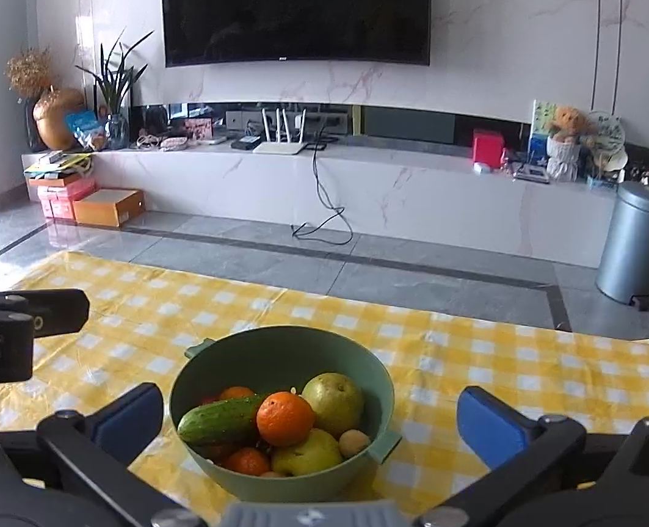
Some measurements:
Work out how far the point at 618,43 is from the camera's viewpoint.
I'd say 1.39 m.
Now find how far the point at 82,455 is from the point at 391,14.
Roughly 1.81 m in a straight line.
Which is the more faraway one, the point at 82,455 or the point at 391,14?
The point at 391,14, by depth.
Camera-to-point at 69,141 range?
Roughly 2.10 m.
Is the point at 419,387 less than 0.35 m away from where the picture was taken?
No.
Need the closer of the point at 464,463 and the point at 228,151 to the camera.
Should be the point at 464,463.
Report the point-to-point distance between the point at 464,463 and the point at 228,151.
About 1.72 m.
